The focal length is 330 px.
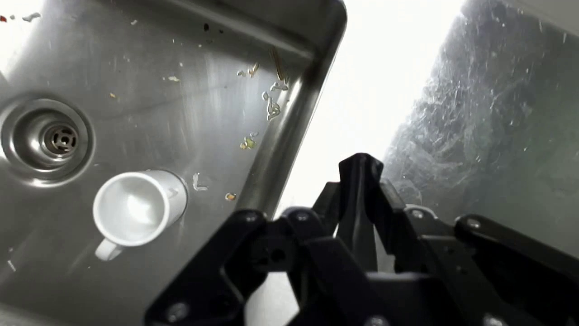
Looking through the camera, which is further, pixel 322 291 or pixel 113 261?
pixel 113 261

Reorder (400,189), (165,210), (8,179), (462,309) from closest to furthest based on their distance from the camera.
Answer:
(462,309)
(400,189)
(165,210)
(8,179)

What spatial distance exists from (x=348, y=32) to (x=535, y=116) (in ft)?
0.757

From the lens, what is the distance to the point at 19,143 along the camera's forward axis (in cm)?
46.2

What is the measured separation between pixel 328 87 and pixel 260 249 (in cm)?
25.1

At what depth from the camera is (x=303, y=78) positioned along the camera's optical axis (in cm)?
50.0

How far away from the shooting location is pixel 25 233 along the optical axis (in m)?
0.461

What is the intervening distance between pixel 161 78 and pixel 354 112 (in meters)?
0.295

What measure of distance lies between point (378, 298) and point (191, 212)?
0.446 m

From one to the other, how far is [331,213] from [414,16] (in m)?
0.295

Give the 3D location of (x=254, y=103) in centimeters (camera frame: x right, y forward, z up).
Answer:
(-5.6, 49.5, 8.9)

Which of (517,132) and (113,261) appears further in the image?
(113,261)

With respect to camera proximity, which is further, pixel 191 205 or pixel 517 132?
pixel 191 205

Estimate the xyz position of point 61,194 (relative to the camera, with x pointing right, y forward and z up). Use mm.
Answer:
(-323, 466, -44)

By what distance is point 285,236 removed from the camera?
12.1 cm

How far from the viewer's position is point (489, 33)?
360 mm

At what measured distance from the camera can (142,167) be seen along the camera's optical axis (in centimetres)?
48.0

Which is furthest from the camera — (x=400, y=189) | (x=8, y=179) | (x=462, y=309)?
(x=8, y=179)

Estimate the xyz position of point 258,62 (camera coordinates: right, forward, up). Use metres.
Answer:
(-0.050, 0.495, 0.151)

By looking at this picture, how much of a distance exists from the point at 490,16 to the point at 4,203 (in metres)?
0.653

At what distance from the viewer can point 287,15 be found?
427mm

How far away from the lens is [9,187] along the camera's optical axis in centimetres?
45.6

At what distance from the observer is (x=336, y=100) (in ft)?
1.117
